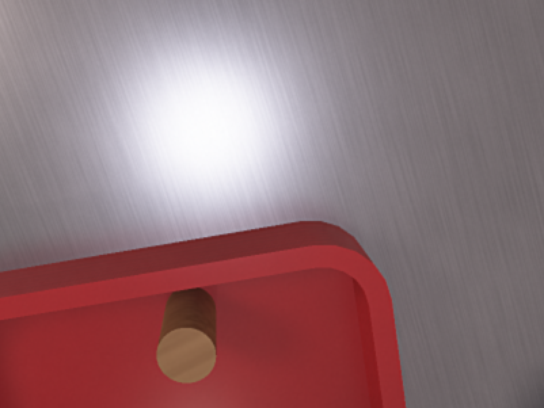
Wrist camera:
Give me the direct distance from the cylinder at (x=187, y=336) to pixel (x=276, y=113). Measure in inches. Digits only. 3.4
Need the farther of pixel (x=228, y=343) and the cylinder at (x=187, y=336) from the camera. pixel (x=228, y=343)
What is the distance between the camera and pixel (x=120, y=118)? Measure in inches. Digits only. 9.8
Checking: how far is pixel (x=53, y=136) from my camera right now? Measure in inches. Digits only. 9.8
